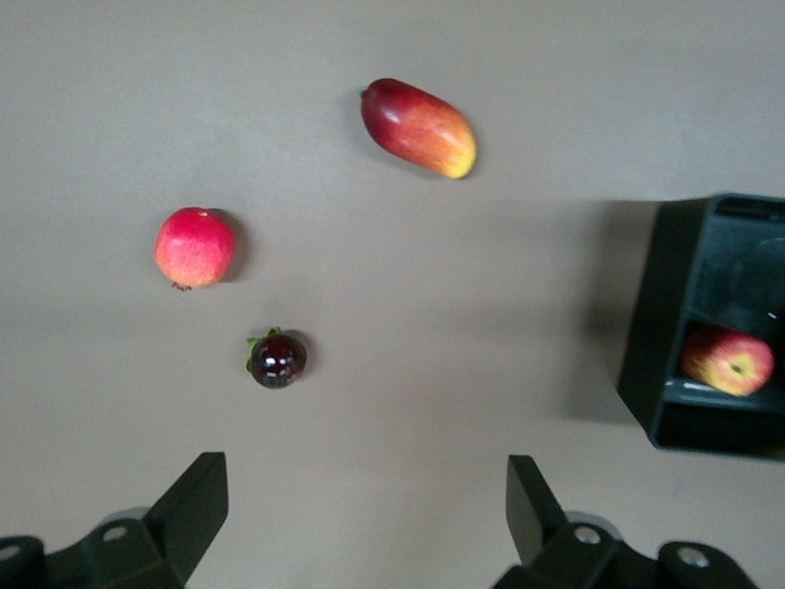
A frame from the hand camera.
If each half of the frame held a separate inventory, which half's inventory, left or right, would be missing the plain red round fruit at x=194, y=244?
right

When listing objects in order starting from the image's left edge, does the plain red round fruit at x=194, y=244 come after or before the gripper?
before

Sweeping a ruler's edge bottom-to-top across the picture, which object does it meet first, the small dark round fruit at x=276, y=356 or the plain red round fruit at x=194, y=244?
the small dark round fruit

